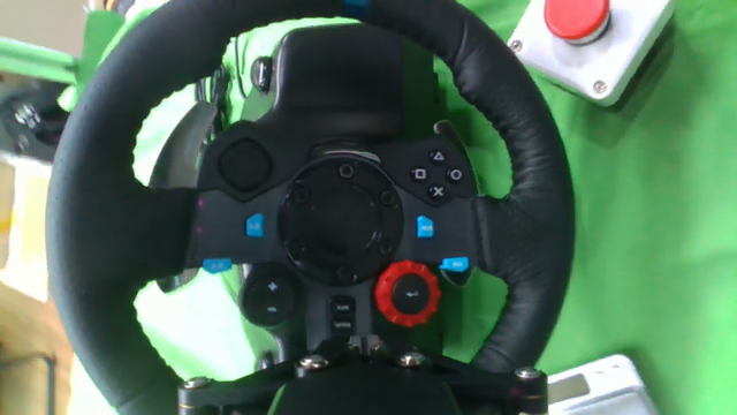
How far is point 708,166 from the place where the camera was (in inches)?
10.88

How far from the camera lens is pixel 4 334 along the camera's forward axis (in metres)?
1.973

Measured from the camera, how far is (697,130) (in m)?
0.280

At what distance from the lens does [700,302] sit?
276 millimetres

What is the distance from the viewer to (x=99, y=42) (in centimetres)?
56.1

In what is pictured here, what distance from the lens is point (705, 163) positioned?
0.277 meters
